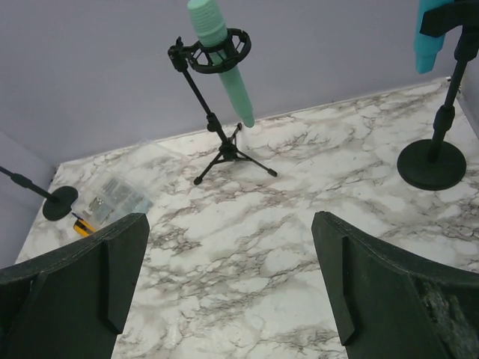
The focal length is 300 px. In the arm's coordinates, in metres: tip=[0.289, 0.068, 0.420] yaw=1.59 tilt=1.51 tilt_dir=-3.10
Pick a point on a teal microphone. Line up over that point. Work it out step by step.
Teal microphone: at (210, 28)
Going straight down, the gripper lands at: (320, 337)
Error right in the image: about -0.052 m
Error up in the image: about 0.331 m
Image right, in the arm's axes = (cos(yaw), sin(yaw)) = (cos(1.59), sin(1.59)) = (-0.019, 1.000)
Image up, in the arm's axes = (-sin(yaw), cos(yaw)) = (-1.000, -0.019)
Move = error right * image right + error up * image up = -0.052 * (-0.019, 1.000) + 0.331 * (-1.000, -0.019) = (-0.330, -0.058) m
New position = tip + move = (0.289, 0.068) + (-0.330, -0.058) = (-0.041, 0.010) m
Distance to move = sqrt((-0.330)^2 + (-0.058)^2) = 0.335 m
Already lined up (within 0.02 m)? 0.335 >= 0.02, so no
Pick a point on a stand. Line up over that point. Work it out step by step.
Stand: at (178, 52)
Going straight down, the gripper lands at: (320, 337)
Error right in the image: about -0.114 m
Error up in the image: about 0.342 m
Image right, in the arm's axes = (cos(yaw), sin(yaw)) = (cos(1.59), sin(1.59)) = (-0.019, 1.000)
Image up, in the arm's axes = (-sin(yaw), cos(yaw)) = (-1.000, -0.019)
Move = error right * image right + error up * image up = -0.114 * (-0.019, 1.000) + 0.342 * (-1.000, -0.019) = (-0.340, -0.120) m
New position = tip + move = (0.289, 0.068) + (-0.340, -0.120) = (-0.051, -0.052) m
Distance to move = sqrt((-0.340)^2 + (-0.120)^2) = 0.361 m
Already lined up (within 0.02 m)? 0.361 >= 0.02, so no
